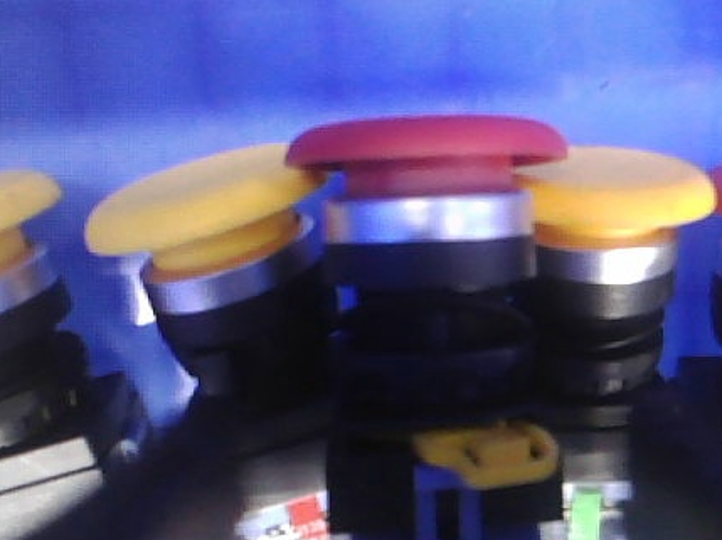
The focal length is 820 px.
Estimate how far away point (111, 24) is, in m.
0.142
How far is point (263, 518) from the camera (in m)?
0.130
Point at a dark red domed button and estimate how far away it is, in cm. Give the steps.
Pixel: (391, 157)
Edges: (286, 160), (566, 150)
Size in the image = √((566 − 286)² + (160 − 150)²) = 280 px
Actual size ≈ 3.6 cm
Distance = focal length × actual size / size in the image = 820 × 3.6 / 280 = 10.5 cm
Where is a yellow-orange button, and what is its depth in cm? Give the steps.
Pixel: (211, 212)
Edges: (92, 250), (324, 178)
Size in the image = √((324 − 92)² + (250 − 178)²) = 243 px
Actual size ≈ 3.6 cm
Distance = focal length × actual size / size in the image = 820 × 3.6 / 243 = 12.1 cm
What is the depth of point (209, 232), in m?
0.119
